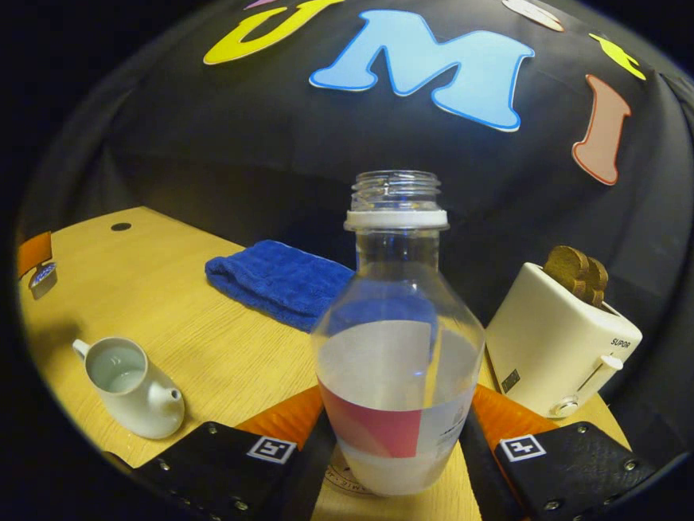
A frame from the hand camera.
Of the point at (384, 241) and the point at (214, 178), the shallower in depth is the point at (384, 241).
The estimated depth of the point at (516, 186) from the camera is 309mm.
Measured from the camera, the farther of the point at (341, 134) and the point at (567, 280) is the point at (341, 134).
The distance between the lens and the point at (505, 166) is 302mm.
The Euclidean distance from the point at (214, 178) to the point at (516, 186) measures 550mm.
